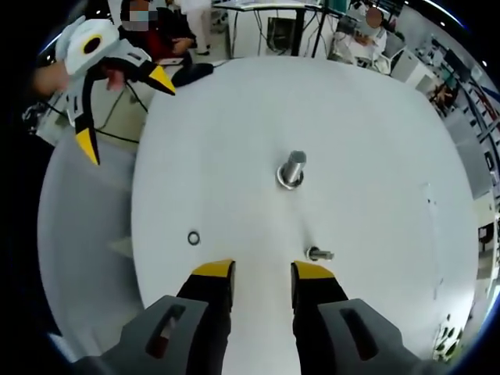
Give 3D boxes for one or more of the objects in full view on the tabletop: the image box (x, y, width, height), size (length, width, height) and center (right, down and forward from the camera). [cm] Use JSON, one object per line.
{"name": "silver metal bolt", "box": [305, 246, 29, 15], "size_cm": [1.8, 1.3, 5.8], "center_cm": [7.5, 7.6, 16.5]}
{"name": "silver metal bolt", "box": [277, 151, 29, 39], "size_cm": [3.4, 2.6, 6.6], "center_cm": [4.9, -1.7, 19.6]}

